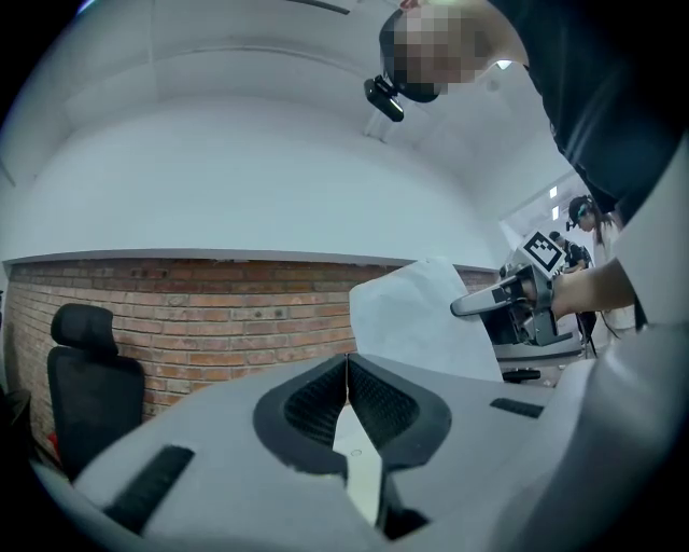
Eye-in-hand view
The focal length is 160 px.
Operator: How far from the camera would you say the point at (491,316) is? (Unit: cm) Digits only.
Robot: 18.6
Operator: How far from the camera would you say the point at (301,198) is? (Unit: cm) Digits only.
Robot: 72.8
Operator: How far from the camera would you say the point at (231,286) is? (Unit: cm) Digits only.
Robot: 61.6
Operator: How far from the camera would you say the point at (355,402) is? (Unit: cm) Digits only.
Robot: 9.3
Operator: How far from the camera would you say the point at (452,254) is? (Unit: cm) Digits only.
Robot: 110.3
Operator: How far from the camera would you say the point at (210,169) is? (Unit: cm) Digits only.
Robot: 58.3
